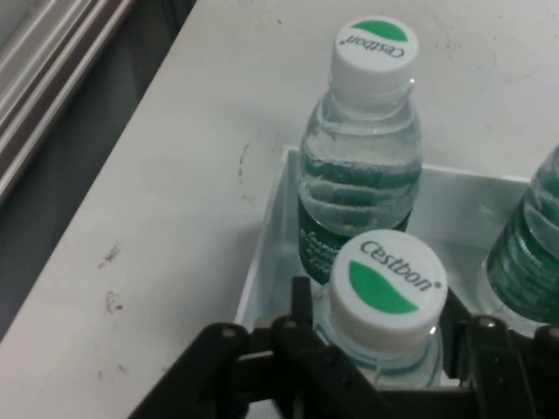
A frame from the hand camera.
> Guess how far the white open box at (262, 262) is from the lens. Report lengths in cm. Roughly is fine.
I'd estimate 30 centimeters.
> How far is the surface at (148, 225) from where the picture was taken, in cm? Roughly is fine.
About 38 centimeters.
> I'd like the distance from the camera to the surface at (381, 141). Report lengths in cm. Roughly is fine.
22 centimeters from the camera.
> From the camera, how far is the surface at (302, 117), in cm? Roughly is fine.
That's 44 centimeters.
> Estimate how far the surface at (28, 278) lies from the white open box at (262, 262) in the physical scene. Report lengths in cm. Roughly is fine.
Close to 47 centimeters.
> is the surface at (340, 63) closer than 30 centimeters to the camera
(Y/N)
Y
